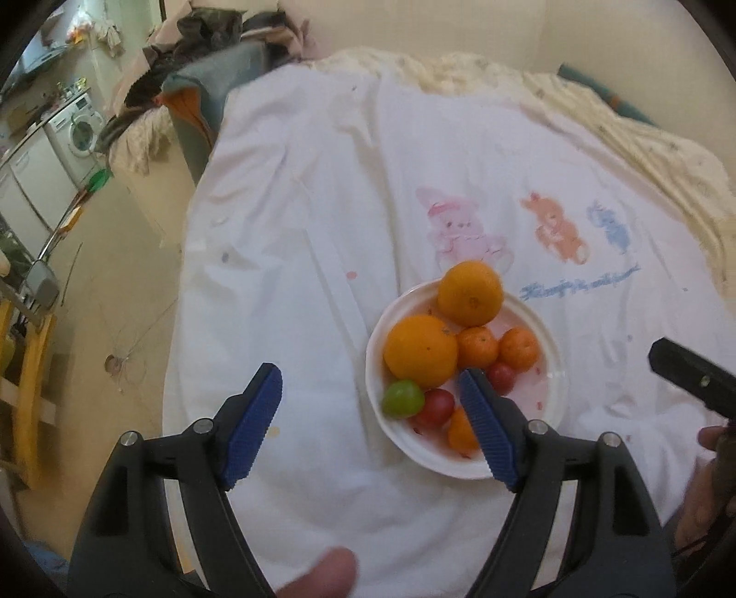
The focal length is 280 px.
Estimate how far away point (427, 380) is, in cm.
21.5
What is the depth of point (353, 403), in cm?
22.5
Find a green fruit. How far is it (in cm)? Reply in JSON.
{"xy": [402, 401], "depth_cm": 20.3}
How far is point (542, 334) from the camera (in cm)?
25.7
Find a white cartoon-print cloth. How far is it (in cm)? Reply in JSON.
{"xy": [341, 192], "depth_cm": 36.1}
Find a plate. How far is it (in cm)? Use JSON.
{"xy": [540, 391], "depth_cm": 23.2}
